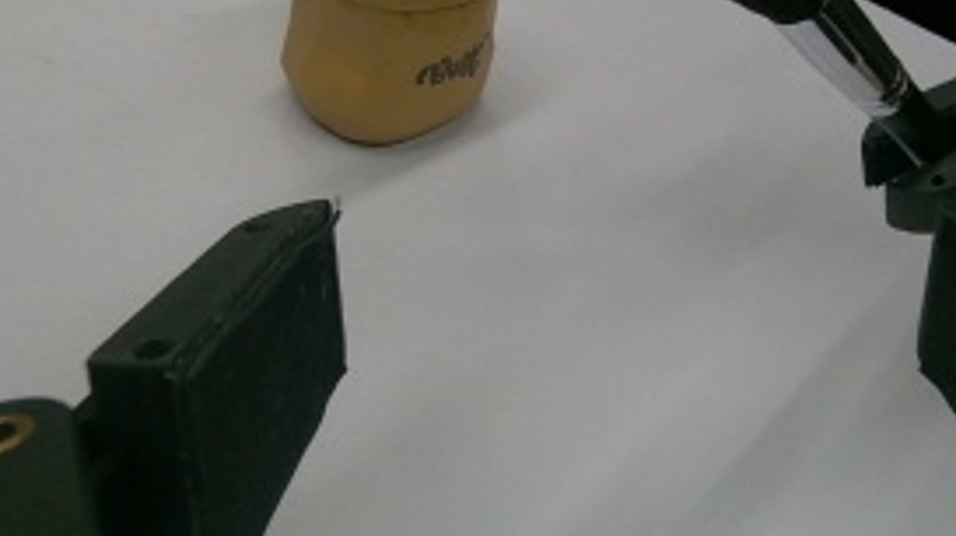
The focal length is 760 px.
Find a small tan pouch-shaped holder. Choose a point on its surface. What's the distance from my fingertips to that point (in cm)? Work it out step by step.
Where the fingertips would meet: pixel (618, 249), depth ≈ 11.4 cm
Small tan pouch-shaped holder: pixel (386, 57), depth ≈ 27.5 cm
Forward = object depth − fingertip depth = 27.5 − 11.4 = 16.1 cm
Right of the fingertips ≈ -7.0 cm
Down from the fingertips ≈ -5.9 cm
Distance = √(forward² + right² + down²) = √(16.1² + (-7.0)² + (-5.9)²) = 18.5 cm
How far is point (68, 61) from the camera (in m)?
0.30
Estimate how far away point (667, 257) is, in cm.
28.9
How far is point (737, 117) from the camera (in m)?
0.37
